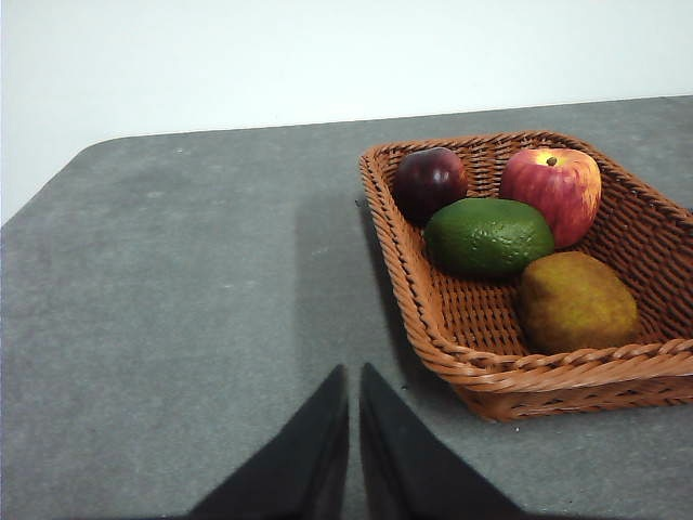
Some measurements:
Prompt: Name the horizontal side of the red-yellow apple, as seen in the picture, where the gripper is.
Response: Left.

Prompt: State whether the brown wicker basket at x=476, y=359 appears to the left or right of the gripper in the photo.
Response: Right.

Prompt: Is the gripper positioned left of the green fruit at x=487, y=234? Return a boolean.
Response: True

Prompt: If the goal is to move the gripper away from the golden fruit, is the correct sideways direction left or right?
Response: Left.

Prompt: The dark red fruit at x=430, y=180 left or right of gripper?
Response: Right.

